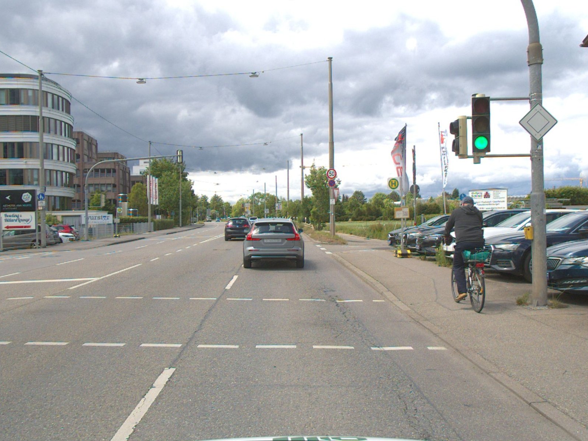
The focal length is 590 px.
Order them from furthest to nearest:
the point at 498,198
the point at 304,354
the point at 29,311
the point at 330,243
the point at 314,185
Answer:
the point at 314,185
the point at 498,198
the point at 330,243
the point at 29,311
the point at 304,354

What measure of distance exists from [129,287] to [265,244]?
4.81 m

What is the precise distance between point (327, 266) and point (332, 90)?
755 inches

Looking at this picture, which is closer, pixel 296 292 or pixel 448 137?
pixel 296 292

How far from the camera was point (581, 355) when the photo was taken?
6245mm

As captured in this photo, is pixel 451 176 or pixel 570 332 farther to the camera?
pixel 451 176

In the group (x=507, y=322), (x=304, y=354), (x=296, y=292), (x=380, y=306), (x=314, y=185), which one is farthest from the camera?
(x=314, y=185)

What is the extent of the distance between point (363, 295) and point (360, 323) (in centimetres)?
334

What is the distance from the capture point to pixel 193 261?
68.9ft

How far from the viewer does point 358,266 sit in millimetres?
17758

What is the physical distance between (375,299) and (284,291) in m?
2.15

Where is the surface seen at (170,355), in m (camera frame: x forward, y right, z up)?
(6.75, -1.41, -1.46)

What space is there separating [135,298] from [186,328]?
10.7 ft

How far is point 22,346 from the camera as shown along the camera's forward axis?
7.12 m

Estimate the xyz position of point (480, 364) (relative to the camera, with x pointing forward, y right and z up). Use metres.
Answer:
(6.34, 1.98, -1.45)

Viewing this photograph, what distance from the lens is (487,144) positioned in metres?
9.05

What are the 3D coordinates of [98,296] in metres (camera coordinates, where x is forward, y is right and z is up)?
(11.73, -3.88, -1.42)

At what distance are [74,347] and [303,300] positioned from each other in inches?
201

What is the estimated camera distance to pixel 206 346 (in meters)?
7.21

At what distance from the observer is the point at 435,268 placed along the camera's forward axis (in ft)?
49.6

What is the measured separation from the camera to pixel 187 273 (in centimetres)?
1666

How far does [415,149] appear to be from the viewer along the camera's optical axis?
25657mm

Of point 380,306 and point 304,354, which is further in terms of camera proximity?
point 380,306
